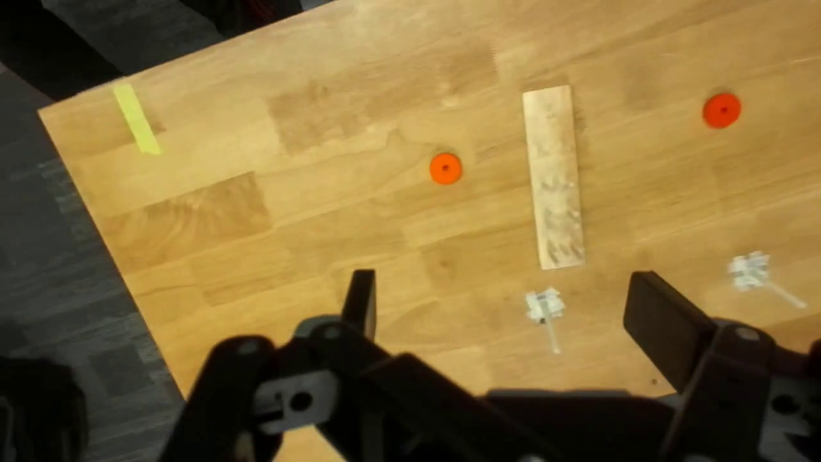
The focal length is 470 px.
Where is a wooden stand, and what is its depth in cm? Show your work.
Position in the image: (553, 147)
Endpoints: (546, 88), (563, 268)
Size in the image = sqrt((563 - 546)^2 + (268 - 88)^2) = 181 px
Real size: about 21.8 cm
Distance = focal length * real size / size in the image = 470 * 21.8 / 181 = 56.6 cm
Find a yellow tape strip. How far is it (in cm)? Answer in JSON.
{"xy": [136, 120], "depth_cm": 57.7}
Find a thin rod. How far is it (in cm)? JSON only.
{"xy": [552, 337], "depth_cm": 62.2}
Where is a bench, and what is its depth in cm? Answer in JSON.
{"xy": [321, 224], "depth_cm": 60.0}
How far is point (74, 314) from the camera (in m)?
1.467
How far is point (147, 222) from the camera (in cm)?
61.2
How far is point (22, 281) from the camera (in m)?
1.446
